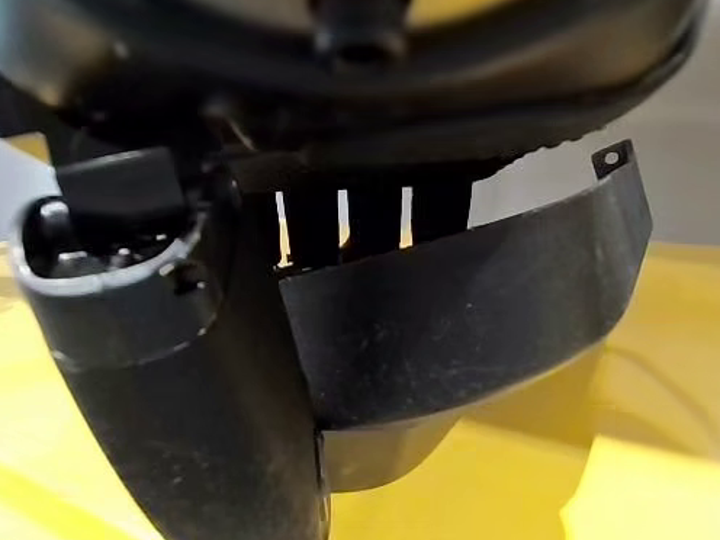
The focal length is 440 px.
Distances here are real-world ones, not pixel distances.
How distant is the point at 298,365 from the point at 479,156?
1.74 inches

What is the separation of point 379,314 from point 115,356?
0.042 m

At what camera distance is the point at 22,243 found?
0.053m

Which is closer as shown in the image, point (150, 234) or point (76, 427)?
point (150, 234)

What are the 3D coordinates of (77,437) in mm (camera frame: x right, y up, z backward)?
(-109, -65, -160)

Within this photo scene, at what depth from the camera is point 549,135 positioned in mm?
69

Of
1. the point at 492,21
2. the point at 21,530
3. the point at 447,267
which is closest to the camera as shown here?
the point at 492,21

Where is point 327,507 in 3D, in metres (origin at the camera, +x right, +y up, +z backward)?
(-0.006, -0.046, -0.081)

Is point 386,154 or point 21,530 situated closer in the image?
point 386,154

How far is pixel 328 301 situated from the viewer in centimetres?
7.6

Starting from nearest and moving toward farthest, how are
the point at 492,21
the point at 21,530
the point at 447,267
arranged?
the point at 492,21 → the point at 447,267 → the point at 21,530

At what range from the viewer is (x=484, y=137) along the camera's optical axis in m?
0.066

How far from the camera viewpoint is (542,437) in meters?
0.160

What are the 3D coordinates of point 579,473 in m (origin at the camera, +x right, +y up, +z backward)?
(0.072, -0.067, -0.144)

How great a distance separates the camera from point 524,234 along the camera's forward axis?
8.3cm

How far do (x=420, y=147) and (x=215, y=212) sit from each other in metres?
0.031

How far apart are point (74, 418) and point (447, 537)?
0.151 meters

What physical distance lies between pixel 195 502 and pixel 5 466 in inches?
5.34

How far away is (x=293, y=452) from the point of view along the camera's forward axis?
6.7cm

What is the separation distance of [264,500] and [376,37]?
0.064m

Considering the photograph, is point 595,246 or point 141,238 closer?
point 141,238

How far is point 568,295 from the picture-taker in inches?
3.43

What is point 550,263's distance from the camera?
0.085 meters
